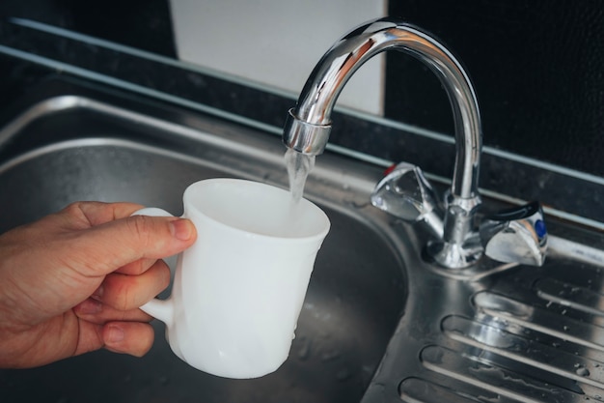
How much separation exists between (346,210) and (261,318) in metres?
0.29

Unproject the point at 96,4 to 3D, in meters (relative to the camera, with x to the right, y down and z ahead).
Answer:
(-0.27, -0.26, 0.92)

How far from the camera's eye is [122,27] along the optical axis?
92cm

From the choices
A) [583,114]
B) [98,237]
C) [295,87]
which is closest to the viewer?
[98,237]

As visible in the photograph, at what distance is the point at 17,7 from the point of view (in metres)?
0.98

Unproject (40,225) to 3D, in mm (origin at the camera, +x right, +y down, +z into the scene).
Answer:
(-219, 20, 593)

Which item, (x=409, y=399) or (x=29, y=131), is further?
(x=29, y=131)

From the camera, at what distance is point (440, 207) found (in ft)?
2.24

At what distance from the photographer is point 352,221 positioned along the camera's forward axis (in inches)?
29.8

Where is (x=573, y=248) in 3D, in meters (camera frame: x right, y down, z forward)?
(0.27, 0.05, 0.70)

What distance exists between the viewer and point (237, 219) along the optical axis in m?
0.51

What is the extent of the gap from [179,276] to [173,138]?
1.30 ft

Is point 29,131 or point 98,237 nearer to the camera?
point 98,237

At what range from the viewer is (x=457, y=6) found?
68 cm

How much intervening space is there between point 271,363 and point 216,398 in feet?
0.84

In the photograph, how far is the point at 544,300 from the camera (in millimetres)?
661

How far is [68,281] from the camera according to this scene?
555 mm

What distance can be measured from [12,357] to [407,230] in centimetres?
39

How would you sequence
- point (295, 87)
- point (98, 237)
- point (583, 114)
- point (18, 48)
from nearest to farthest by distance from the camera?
point (98, 237) < point (583, 114) < point (295, 87) < point (18, 48)

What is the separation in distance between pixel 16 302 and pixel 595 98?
0.54 m

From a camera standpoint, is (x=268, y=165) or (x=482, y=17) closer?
(x=482, y=17)

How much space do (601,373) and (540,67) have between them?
0.28 meters

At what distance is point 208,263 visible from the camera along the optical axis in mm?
476
